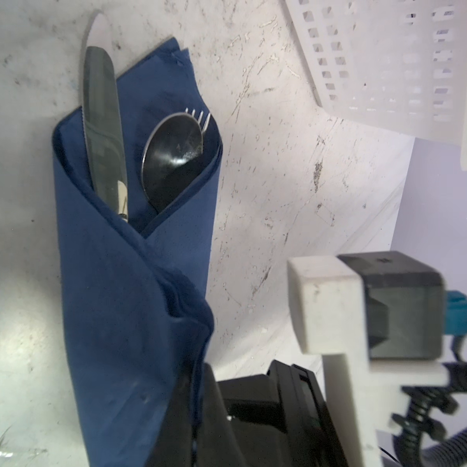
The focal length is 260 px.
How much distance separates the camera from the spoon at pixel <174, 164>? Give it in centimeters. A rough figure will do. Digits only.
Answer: 14
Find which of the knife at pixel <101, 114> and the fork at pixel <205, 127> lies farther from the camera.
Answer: fork
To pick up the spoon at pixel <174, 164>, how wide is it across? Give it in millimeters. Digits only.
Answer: 42
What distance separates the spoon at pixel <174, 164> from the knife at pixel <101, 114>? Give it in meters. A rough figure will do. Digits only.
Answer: 0.04
